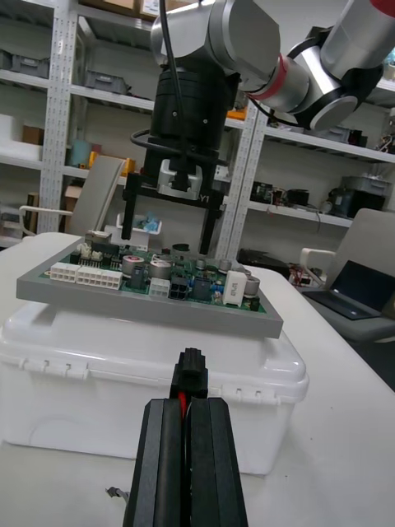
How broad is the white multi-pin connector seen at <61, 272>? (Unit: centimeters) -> 1.9 cm
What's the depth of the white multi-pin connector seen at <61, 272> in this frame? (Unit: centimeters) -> 23.3 cm
